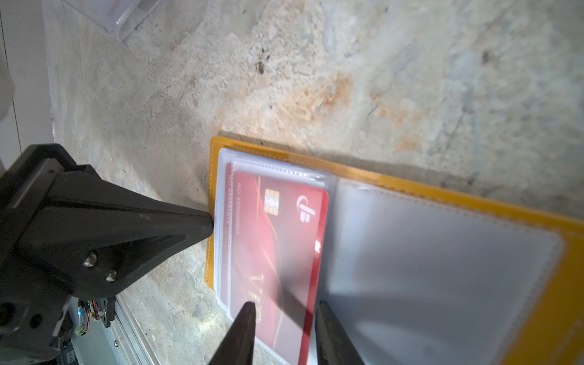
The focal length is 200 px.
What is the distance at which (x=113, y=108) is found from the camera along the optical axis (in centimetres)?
22.6

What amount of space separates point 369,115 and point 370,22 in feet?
0.103

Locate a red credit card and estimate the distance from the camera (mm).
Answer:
[284,240], 95 mm

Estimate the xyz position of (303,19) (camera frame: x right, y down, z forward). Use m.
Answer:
(0.010, -0.073, 0.091)

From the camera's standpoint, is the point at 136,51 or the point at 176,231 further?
the point at 136,51

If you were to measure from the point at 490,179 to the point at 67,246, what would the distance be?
0.168 metres

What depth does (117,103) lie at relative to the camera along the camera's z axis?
0.217 meters

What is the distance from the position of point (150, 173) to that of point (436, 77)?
219 mm

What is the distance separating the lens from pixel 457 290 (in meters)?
0.065

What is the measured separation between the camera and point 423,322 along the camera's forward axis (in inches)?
2.78

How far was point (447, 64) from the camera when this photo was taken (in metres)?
0.065

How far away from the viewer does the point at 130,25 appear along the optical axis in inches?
6.86

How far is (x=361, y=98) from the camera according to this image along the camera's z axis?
8.1cm

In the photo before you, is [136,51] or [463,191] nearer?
[463,191]

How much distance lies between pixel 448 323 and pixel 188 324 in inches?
8.04

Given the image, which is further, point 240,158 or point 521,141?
point 240,158

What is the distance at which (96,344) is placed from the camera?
42.9 cm

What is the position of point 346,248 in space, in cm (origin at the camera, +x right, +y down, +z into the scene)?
(2.7, 2.0, 8.4)
